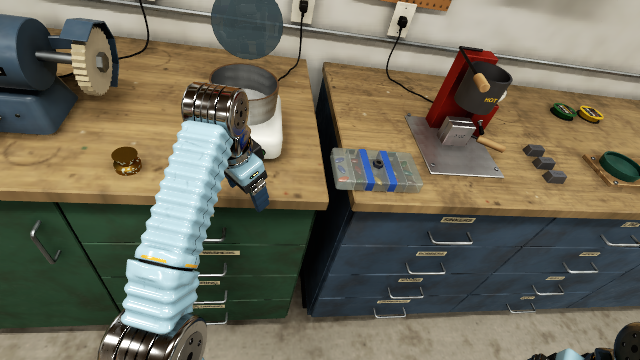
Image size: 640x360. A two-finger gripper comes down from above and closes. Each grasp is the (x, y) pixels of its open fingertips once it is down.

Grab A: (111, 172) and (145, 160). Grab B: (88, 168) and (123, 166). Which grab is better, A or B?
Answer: A

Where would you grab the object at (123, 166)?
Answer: [[109, 168], [146, 161]]

